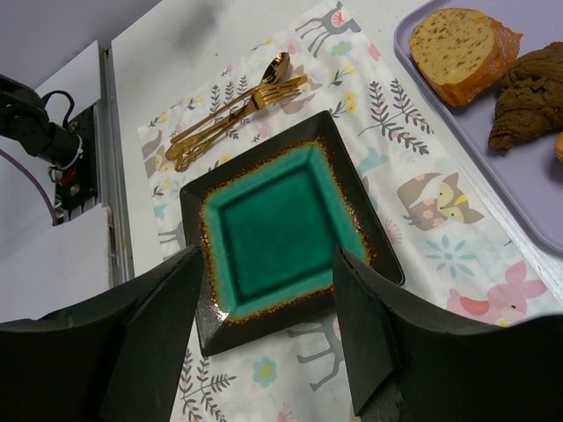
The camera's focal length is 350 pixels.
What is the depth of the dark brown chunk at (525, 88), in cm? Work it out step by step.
True size ≈ 7.1 cm
Opposite edges: (525, 54), (525, 141)
Size in pixels = 141 - 54 = 87 px
Depth = focal length × true size / size in pixels = 350 × 7.1 / 87 = 28.6 cm
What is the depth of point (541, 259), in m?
0.263
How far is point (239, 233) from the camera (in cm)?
38.6
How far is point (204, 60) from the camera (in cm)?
54.4
